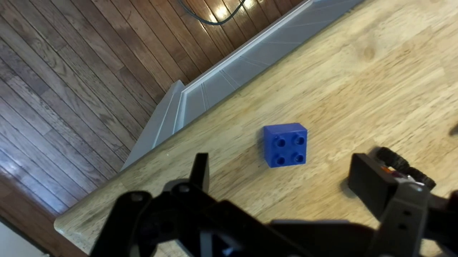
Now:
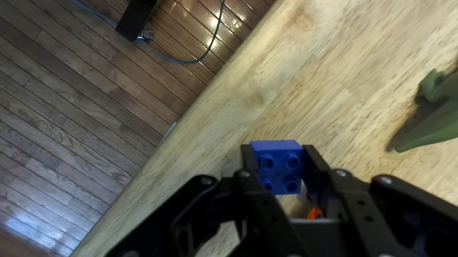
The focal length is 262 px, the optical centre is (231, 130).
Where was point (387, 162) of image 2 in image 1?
[445, 145]
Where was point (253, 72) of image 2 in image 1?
[375, 26]
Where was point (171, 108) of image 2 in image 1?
[178, 65]
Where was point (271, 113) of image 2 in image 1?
[375, 70]
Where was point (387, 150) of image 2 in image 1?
[450, 133]
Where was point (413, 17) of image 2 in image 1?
out of view
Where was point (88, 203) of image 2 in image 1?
[67, 139]
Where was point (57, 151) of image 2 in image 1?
[46, 76]
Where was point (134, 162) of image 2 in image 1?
[126, 109]
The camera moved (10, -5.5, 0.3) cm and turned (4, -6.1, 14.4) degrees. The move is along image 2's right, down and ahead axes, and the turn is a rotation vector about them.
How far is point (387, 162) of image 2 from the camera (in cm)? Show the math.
Match in image 1: (445, 145)
Lens distortion: small
Corrected for the turn = (445, 145) rotated by (-4, 6.1, -14.4) degrees = (495, 103)
Disparity in x = 495 − 387 = 108 px
Pixels from centre = 495 − 231 = 264 px
Depth = (focal length × move right − pixels from centre × move ahead) / disparity = (262 × 10 − 264 × 0.3) / 108 = (2620 − 79.2) / 108 = 2540.8 / 108 = 23.5 cm
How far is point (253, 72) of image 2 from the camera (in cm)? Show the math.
Match in image 1: (375, 26)
Lens distortion: small
Corrected for the turn = (375, 26) rotated by (-4, 6.1, -14.4) degrees = (378, 4)
Disparity in x = 378 − 253 = 125 px
Pixels from centre = 378 − 231 = 147 px
Depth = (focal length × move right − pixels from centre × move ahead) / disparity = (262 × 10 − 147 × 0.3) / 125 = (2620 − 44.1) / 125 = 2575.9 / 125 = 20.6 cm
